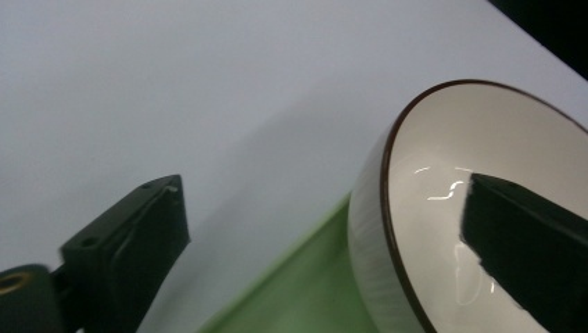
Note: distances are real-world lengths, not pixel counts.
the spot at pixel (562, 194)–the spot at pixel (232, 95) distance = 16.0 centimetres.
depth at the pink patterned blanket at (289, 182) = No pink patterned blanket in this image.
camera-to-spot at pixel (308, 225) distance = 14.1 centimetres.
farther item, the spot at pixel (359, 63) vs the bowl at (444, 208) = The spot at pixel (359, 63).
